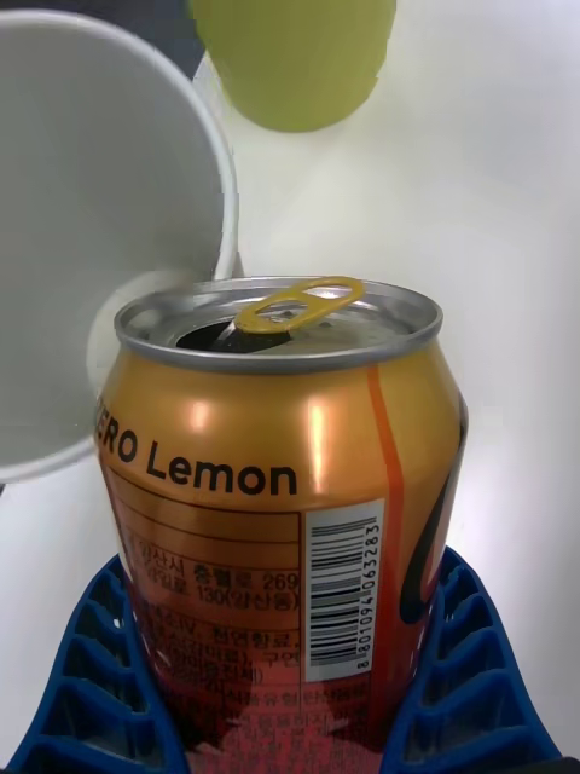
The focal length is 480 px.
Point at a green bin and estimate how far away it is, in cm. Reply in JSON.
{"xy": [294, 55], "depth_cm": 34.8}
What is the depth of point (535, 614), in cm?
37.8
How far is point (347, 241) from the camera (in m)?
0.433
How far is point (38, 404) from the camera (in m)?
0.308
